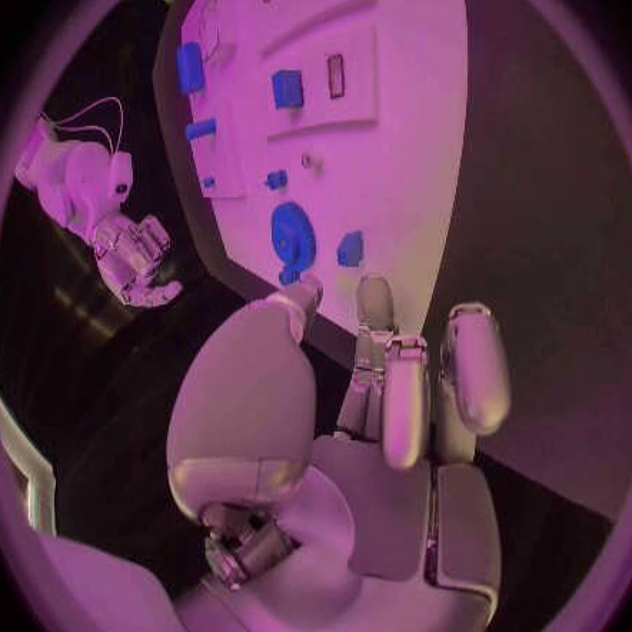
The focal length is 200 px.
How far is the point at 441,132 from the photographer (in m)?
0.07

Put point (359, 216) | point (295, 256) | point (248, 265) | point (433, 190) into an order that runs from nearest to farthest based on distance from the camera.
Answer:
1. point (433, 190)
2. point (359, 216)
3. point (295, 256)
4. point (248, 265)

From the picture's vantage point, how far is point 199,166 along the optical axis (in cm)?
25.9

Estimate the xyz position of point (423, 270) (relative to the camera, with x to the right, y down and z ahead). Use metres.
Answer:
(0.078, -0.027, 0.126)

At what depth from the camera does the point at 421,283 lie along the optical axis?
0.13m

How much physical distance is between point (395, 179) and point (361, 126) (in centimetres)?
3.7

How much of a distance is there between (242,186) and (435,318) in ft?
0.82

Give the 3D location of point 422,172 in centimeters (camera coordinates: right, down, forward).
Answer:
(6.3, -7.1, 9.4)

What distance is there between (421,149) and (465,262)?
0.06 meters

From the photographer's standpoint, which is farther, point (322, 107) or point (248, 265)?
point (248, 265)

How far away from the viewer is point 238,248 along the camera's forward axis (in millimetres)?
339

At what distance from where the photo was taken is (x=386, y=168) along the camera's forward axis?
10.8 cm

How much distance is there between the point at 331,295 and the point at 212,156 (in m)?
0.24

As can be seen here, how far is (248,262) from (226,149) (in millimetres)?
166

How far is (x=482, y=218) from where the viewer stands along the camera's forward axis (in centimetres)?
8.1

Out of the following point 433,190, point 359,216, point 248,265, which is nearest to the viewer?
point 433,190

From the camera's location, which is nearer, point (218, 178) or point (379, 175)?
point (379, 175)

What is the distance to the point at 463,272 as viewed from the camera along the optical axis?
105 millimetres

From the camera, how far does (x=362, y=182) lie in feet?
0.41

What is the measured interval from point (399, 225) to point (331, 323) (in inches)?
5.39

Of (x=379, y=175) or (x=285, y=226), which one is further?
(x=285, y=226)

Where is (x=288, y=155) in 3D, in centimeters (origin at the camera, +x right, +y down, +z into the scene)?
(-2.7, -12.0, 15.7)

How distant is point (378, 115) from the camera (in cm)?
9.2
